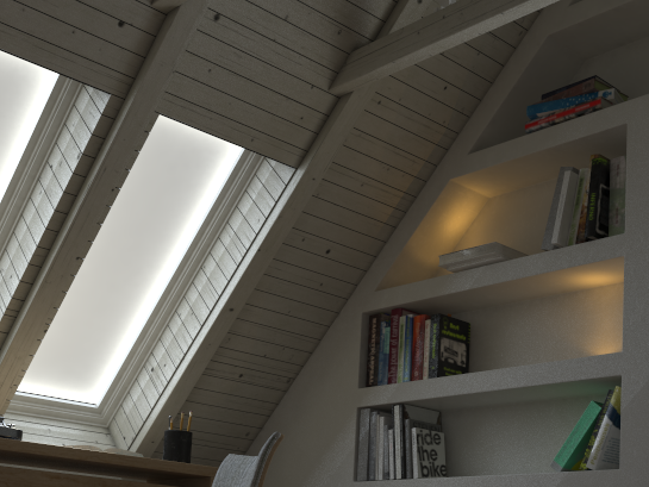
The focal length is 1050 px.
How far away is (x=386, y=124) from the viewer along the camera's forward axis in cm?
336

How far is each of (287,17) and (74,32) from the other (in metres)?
0.58

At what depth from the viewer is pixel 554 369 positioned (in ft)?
9.74

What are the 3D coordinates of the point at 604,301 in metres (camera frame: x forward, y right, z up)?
(3.15, 0.84, -0.17)

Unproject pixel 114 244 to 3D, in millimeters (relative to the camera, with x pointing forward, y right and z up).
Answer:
(3478, -677, -8)

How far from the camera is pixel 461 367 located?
11.3 ft

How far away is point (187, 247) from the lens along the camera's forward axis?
3.55m

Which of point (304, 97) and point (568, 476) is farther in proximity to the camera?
point (304, 97)

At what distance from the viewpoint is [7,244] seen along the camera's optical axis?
3199 mm

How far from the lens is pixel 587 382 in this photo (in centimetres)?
292

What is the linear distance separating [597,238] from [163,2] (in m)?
1.32

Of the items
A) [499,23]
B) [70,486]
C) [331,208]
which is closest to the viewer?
[499,23]

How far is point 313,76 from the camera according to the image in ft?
10.3

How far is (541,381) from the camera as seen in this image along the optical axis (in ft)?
9.82

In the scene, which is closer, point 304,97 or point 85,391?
point 304,97

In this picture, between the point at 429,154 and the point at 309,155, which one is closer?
the point at 309,155

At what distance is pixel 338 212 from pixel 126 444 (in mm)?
1111

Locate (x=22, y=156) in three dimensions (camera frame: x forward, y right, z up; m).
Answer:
(3.11, -0.86, 0.24)

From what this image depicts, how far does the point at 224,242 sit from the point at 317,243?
0.30 meters

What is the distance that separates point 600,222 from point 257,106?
1025mm

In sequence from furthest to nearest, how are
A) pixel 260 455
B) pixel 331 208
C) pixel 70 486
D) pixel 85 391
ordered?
pixel 85 391 > pixel 331 208 > pixel 70 486 > pixel 260 455

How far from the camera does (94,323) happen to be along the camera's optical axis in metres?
3.61

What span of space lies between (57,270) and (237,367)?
821 millimetres
